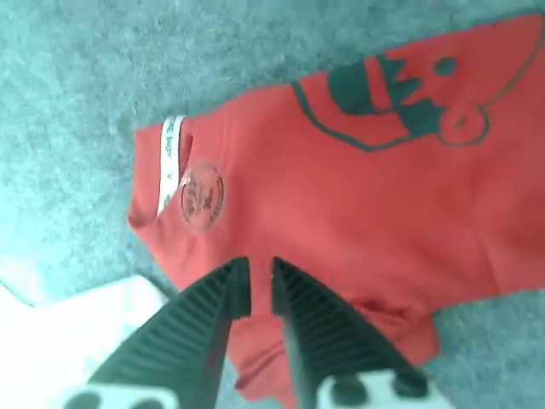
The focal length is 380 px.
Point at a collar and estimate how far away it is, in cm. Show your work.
Location: (171, 163)
Edge pixels: (152, 224), (160, 124)
Size in the image = √((160 − 152)² + (224 − 124)²) = 100 px
Physical size ≈ 5.3 cm
Distance = focal length × physical size ÷ size in the image = 380 × 5.3 ÷ 100 = 20.1 cm
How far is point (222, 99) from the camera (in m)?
0.220
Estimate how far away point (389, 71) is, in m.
0.201
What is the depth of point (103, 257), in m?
0.241
